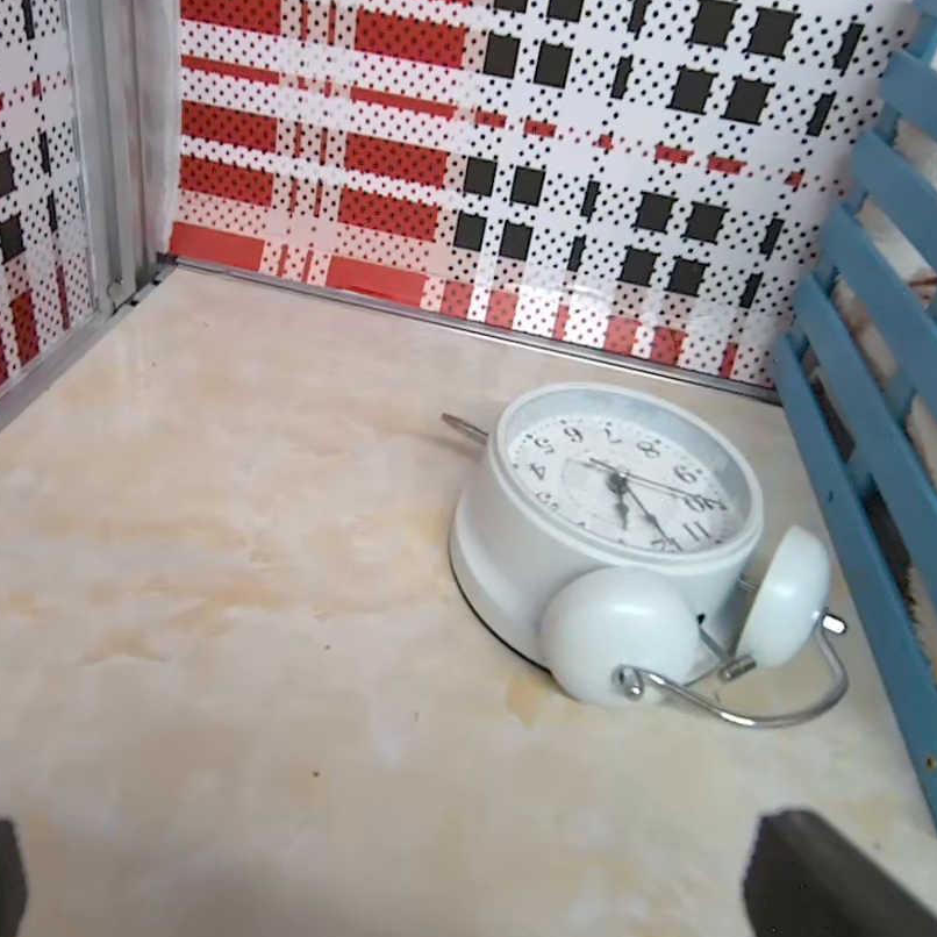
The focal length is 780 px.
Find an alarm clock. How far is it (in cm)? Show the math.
Position in the image: (608, 523)
Edges: (452, 562), (826, 548)
Apparent size = √((826 − 452)² + (562 − 548)²) = 374 px
Actual size ≈ 12.8 cm
Distance = focal length × actual size / apparent size = 780 × 12.8 / 374 = 26.7 cm
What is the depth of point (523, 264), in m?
0.513
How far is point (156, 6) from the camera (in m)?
0.478
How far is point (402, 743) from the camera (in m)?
0.254
